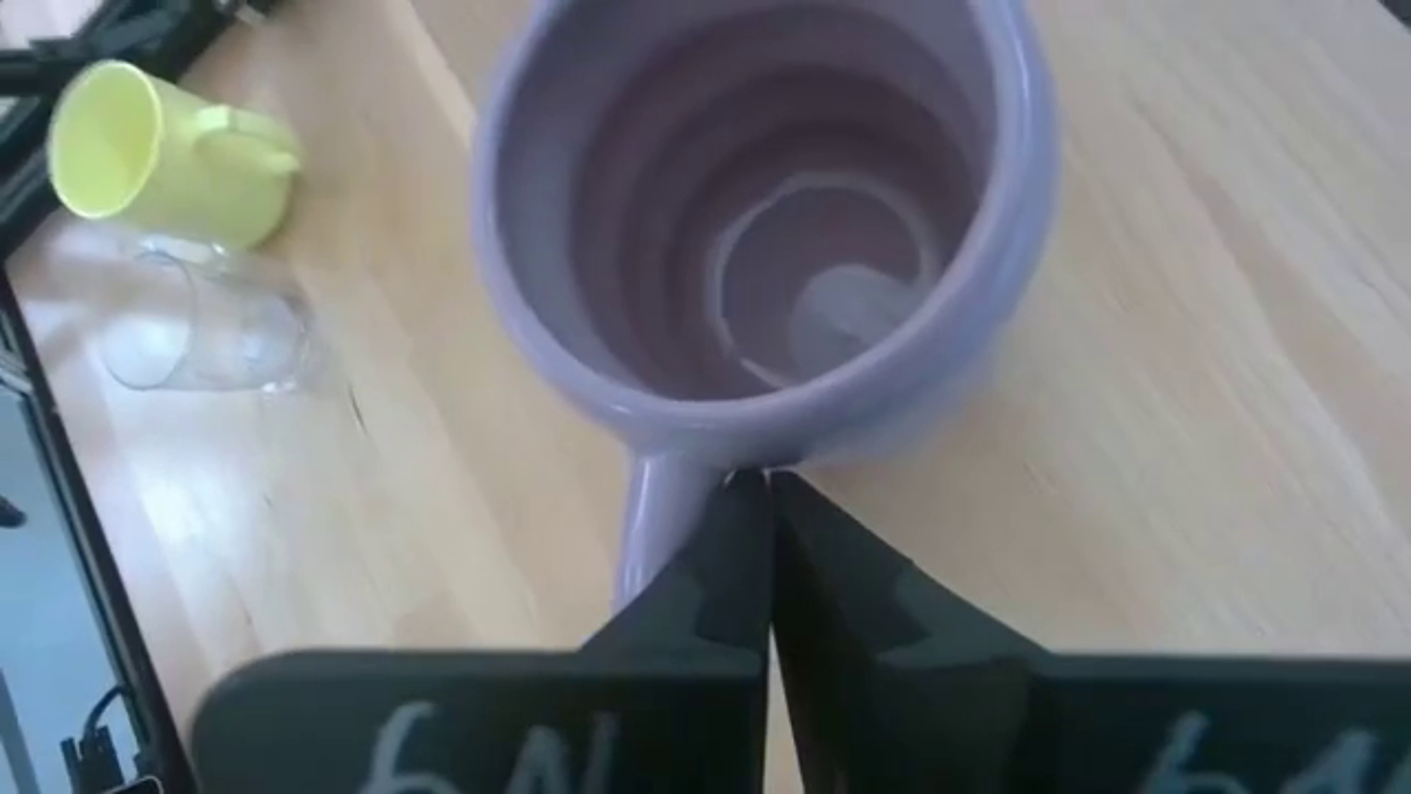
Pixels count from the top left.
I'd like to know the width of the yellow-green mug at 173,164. 7.9 centimeters or so.
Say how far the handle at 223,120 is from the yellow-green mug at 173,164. I get 3.6 centimeters.
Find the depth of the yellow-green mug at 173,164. About 38.1 centimeters.
